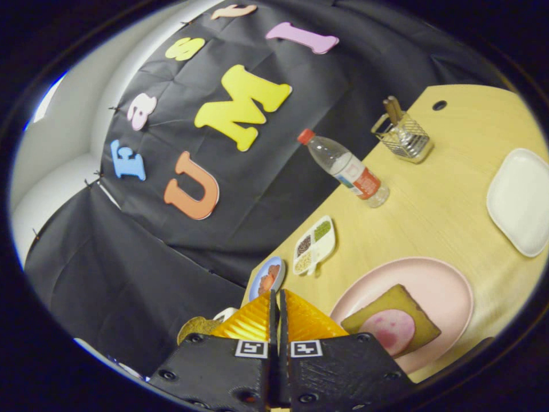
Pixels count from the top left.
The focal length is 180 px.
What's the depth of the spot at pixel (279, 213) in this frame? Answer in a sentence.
The spot at pixel (279, 213) sits about 0.825 m away.
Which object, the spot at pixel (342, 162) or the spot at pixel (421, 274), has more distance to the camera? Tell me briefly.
the spot at pixel (342, 162)
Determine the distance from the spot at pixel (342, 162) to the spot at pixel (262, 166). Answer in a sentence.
My estimate is 0.474 m.
